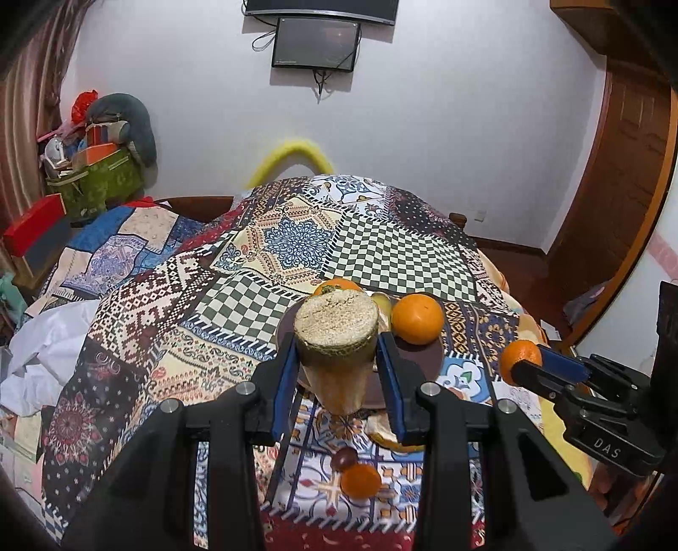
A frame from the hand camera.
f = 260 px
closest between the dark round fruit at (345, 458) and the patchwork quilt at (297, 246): dark round fruit
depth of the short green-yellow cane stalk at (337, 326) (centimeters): 9.8
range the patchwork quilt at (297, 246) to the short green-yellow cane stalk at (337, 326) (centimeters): 37.0
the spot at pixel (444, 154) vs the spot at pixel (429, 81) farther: spot at pixel (444, 154)
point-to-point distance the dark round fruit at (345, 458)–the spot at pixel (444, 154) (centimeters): 156.3
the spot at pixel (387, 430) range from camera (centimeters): 20.3
